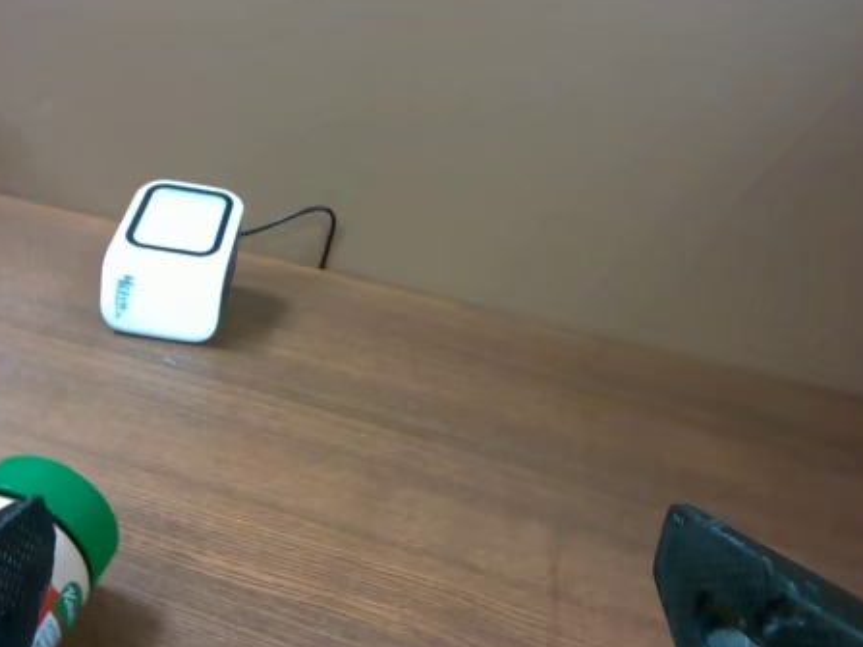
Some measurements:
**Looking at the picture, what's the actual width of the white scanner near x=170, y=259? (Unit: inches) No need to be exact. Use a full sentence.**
The white scanner near x=170, y=259 has a width of 4 inches.

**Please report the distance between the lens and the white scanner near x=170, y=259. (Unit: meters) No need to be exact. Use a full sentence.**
The camera is separated from the white scanner near x=170, y=259 by 0.46 meters.

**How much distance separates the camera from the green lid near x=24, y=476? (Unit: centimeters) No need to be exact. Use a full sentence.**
The camera is separated from the green lid near x=24, y=476 by 25 centimeters.

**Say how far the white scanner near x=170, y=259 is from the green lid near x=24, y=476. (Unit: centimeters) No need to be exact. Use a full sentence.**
From the white scanner near x=170, y=259 to the green lid near x=24, y=476 it is 24 centimeters.

